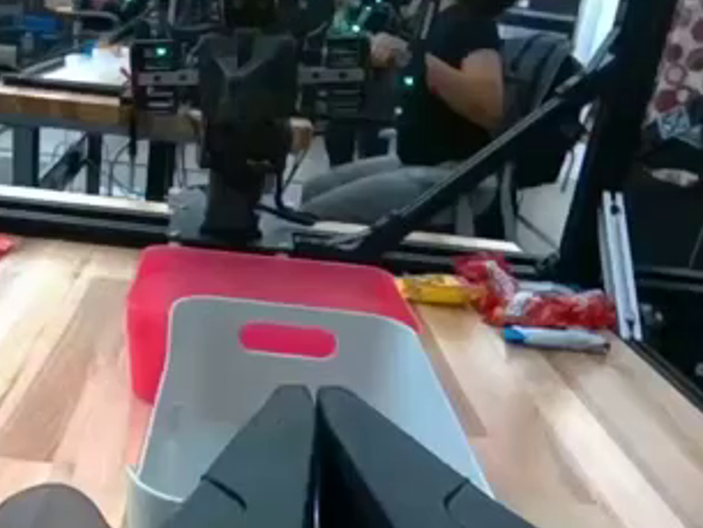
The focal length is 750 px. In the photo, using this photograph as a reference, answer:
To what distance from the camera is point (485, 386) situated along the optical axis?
566mm

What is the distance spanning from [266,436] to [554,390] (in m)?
0.52

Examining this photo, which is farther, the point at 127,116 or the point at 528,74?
the point at 528,74

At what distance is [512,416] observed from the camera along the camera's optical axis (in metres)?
0.53

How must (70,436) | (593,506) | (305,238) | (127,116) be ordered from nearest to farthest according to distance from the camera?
(70,436), (593,506), (305,238), (127,116)

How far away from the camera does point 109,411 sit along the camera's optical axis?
1.454 feet

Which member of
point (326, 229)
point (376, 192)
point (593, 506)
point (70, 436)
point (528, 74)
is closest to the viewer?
point (70, 436)

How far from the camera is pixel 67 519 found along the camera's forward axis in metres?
0.25

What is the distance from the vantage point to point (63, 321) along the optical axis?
54.8 centimetres

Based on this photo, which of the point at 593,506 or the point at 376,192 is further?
the point at 376,192

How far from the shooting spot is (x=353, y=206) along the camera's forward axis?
2188mm

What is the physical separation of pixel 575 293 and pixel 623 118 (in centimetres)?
17.3

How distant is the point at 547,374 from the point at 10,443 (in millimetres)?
401

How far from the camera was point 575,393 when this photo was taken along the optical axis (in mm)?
584

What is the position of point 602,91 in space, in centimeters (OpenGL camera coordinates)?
(23.4, 16.3, -74.8)

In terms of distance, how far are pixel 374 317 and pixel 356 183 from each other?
5.894 ft

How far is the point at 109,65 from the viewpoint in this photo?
2.10 meters

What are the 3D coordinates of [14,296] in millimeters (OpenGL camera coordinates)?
(-274, -26, -578)

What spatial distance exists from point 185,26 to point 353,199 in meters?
1.58

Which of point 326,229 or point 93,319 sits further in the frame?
point 326,229

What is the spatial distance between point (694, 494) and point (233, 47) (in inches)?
16.76

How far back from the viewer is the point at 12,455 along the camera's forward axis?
0.38 m

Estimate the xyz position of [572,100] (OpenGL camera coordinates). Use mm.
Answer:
(207, 155, -749)
